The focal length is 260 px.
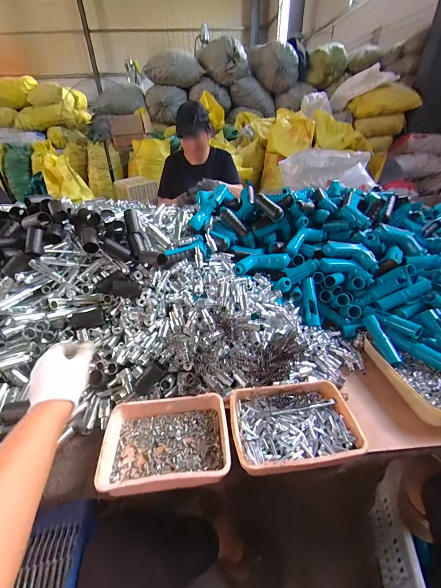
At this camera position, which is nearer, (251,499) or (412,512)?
(412,512)

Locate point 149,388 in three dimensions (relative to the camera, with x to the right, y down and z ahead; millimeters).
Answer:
(-139, 185, 511)

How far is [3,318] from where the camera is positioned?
0.572m

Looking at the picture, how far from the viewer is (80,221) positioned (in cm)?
63.1

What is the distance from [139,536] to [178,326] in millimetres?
393

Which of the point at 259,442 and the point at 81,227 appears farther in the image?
the point at 81,227

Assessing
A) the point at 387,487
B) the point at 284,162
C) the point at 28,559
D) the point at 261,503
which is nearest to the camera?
the point at 28,559

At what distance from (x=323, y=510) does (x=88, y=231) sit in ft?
3.594

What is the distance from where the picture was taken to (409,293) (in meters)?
0.620

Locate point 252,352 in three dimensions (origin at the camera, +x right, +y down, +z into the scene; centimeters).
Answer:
(6.6, 11.8, 53.1)

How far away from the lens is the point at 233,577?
0.709m

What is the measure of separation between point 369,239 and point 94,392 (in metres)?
0.759

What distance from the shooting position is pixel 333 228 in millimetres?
784

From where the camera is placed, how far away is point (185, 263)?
0.636m

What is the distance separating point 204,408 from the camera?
1.674 ft

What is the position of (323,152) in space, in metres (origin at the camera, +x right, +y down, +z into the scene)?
(0.659, -0.906, 1.680)

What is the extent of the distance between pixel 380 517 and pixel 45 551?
32.59 inches

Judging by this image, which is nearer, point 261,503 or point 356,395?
point 356,395

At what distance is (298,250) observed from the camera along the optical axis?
756 millimetres

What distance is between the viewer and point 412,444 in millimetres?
444

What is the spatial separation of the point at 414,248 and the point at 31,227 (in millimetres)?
966

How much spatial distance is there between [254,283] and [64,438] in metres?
0.500

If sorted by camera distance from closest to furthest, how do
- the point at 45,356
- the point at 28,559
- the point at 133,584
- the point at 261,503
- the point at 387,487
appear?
the point at 45,356, the point at 133,584, the point at 28,559, the point at 387,487, the point at 261,503
